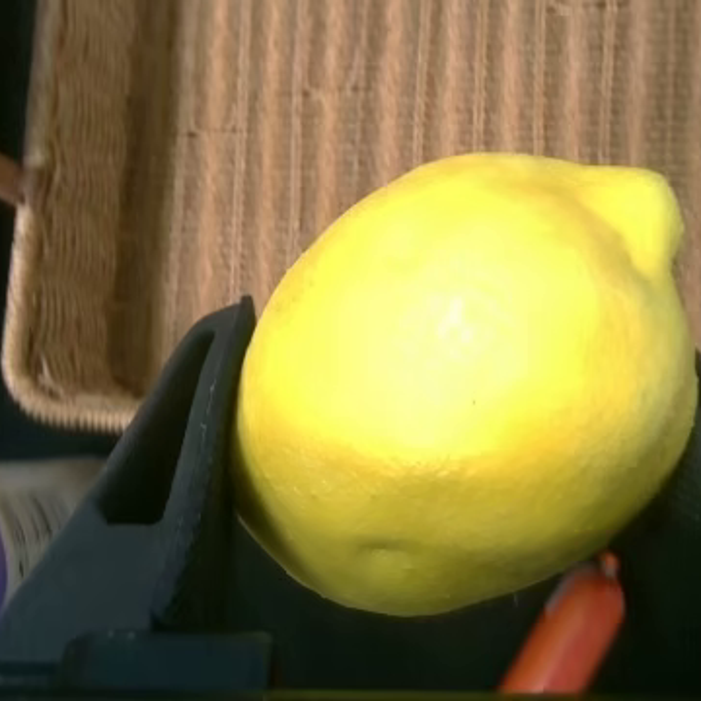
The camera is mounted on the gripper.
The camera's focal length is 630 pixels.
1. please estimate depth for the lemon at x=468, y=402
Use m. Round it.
About 0.07 m.
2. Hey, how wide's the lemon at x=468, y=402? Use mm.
It's about 62 mm across.
